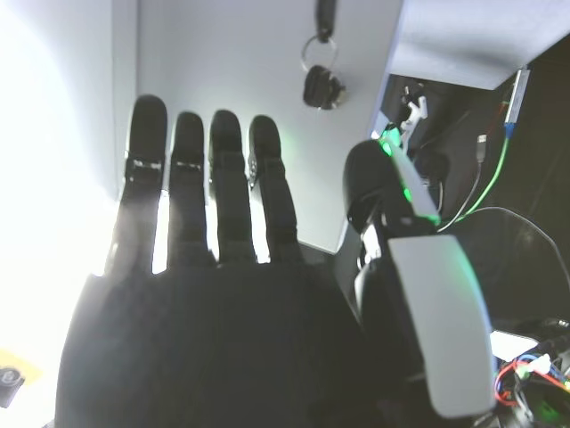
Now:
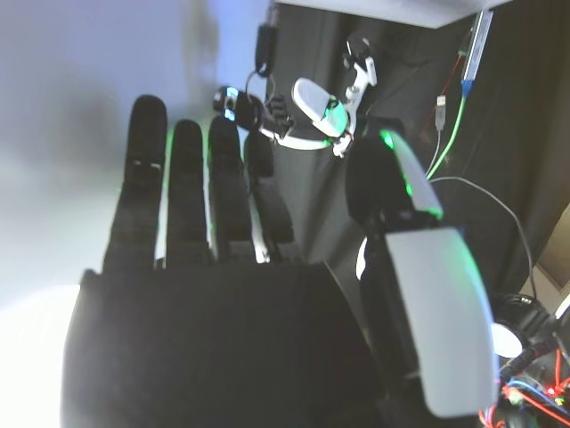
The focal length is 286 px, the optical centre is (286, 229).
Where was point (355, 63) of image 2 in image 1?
[410, 102]
